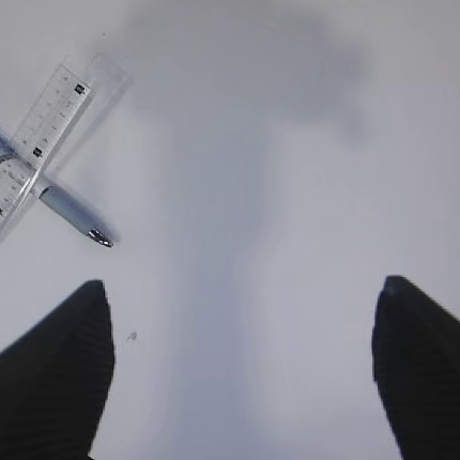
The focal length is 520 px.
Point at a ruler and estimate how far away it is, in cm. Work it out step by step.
Pixel: (64, 98)
Opposite edges: (0, 163), (33, 184)
Apparent span = sqrt((33 - 0)^2 + (184 - 163)^2) = 39 px
Physical span ≈ 2.6 cm
Depth = focal length * physical span / apparent span = 520 * 2.6 / 39 = 34.7 cm
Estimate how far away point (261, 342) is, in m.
0.333
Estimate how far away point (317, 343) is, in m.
0.329
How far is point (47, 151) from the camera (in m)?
0.331
